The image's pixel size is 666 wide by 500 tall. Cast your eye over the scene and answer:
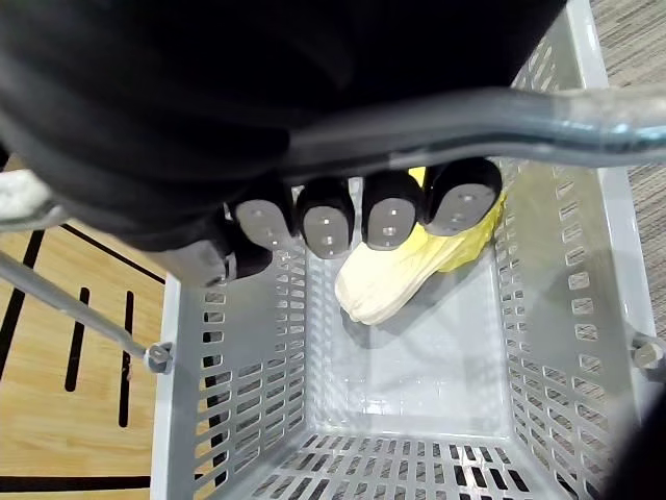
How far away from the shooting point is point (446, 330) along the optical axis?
31.5cm

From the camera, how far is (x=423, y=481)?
21.8 centimetres

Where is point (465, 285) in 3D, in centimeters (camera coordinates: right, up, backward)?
(14.1, -2.4, -31.3)

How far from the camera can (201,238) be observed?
0.264 ft

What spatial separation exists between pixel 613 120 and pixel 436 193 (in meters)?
0.035

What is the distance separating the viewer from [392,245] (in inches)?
3.89

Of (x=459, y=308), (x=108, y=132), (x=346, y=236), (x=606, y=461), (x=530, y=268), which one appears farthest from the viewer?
(x=459, y=308)

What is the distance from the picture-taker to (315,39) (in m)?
0.047

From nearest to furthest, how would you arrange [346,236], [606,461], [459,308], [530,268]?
[346,236]
[606,461]
[530,268]
[459,308]

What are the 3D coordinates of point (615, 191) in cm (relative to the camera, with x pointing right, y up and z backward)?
(12.0, 2.9, -12.9)

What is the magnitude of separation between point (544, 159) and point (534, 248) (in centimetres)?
16.8

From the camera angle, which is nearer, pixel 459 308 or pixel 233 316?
pixel 233 316

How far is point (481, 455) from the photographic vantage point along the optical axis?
24.3cm

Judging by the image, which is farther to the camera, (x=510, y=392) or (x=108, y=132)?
(x=510, y=392)

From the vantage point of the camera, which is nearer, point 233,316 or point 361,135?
point 361,135

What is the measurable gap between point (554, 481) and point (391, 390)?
14.4 centimetres

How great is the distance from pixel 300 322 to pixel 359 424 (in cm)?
11.4

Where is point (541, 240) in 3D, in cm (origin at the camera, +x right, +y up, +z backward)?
(13.4, 1.4, -19.4)

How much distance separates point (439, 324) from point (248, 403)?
19.7 centimetres

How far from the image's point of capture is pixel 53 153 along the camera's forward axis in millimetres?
50

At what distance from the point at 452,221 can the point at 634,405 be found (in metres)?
0.109

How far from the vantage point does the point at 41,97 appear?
0.140 ft

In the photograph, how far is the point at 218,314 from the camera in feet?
0.709
